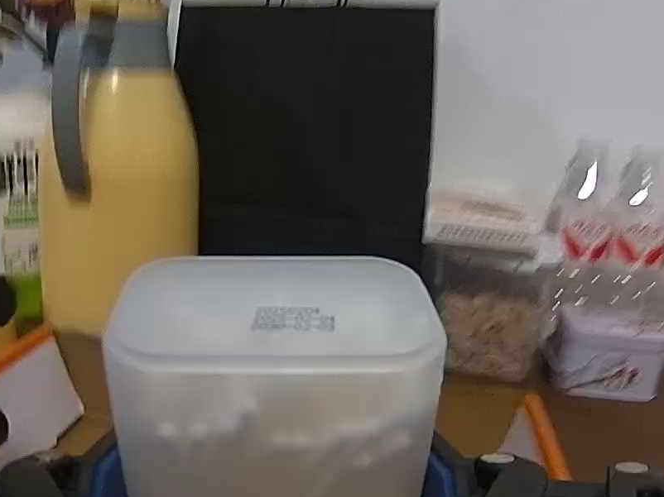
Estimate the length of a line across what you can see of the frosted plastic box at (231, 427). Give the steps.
True size: about 5.2 cm
Endpoints: (116, 427), (432, 427)
Size in the image = 432 - 116 = 316 px
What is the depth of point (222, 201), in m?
0.594
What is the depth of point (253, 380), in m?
0.092
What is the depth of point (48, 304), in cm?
50.5
